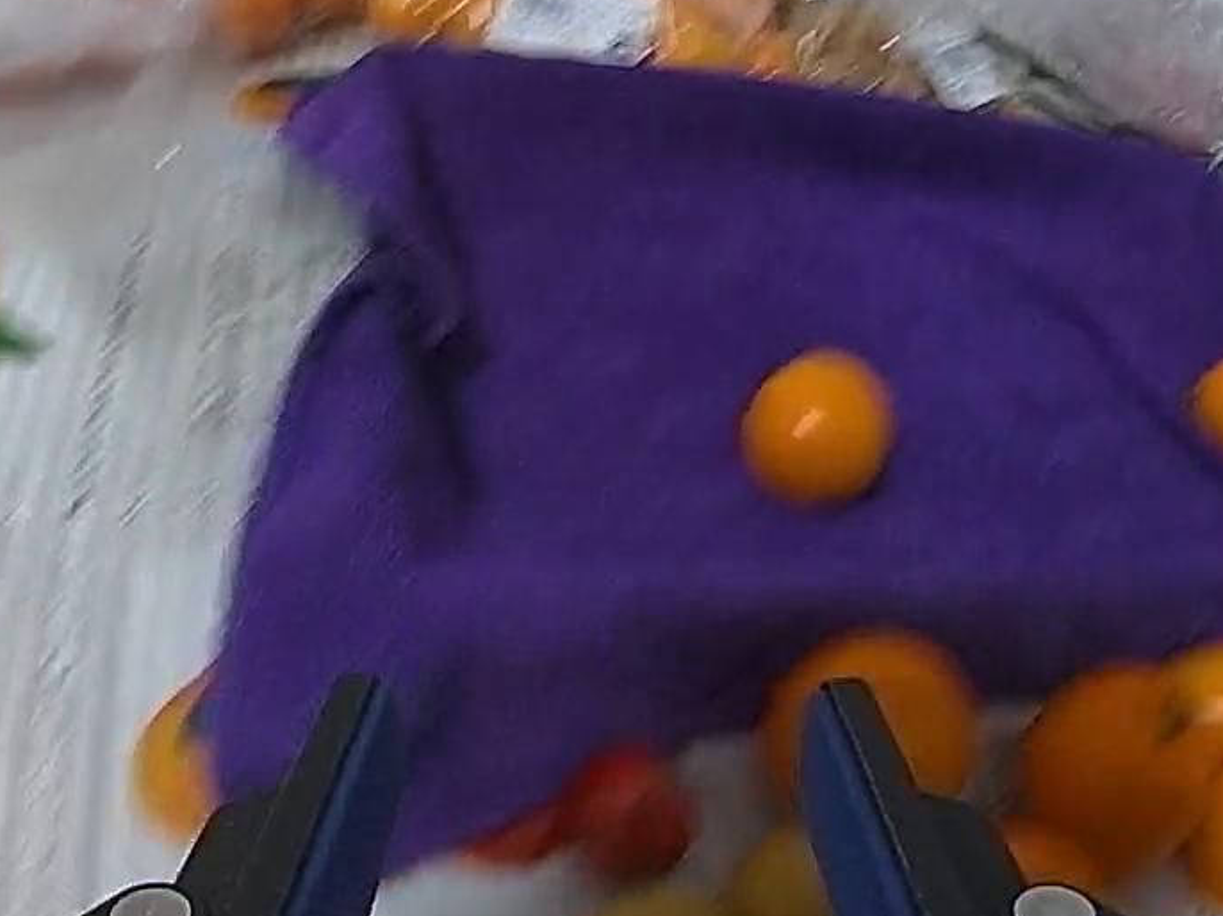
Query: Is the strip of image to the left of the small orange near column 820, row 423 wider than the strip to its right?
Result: yes
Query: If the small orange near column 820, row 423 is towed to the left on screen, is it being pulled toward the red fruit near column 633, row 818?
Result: yes
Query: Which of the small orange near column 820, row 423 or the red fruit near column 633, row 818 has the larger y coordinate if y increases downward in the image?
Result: the red fruit
